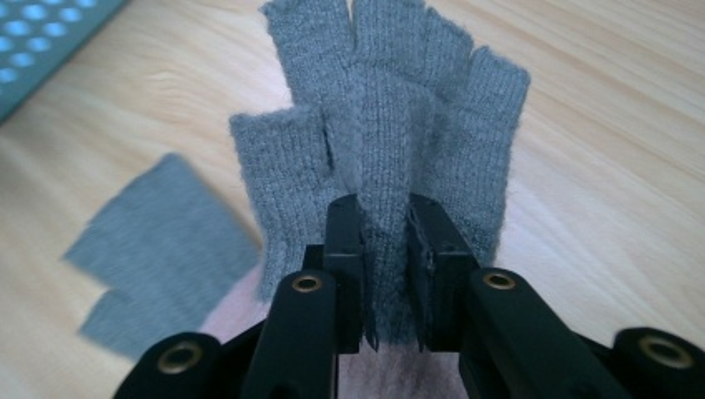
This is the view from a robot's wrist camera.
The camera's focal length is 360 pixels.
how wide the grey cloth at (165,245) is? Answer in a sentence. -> The true width of the grey cloth at (165,245) is 11.3 cm.
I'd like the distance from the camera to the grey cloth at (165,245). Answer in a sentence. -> In this image, the depth of the grey cloth at (165,245) is roughly 22.8 cm.
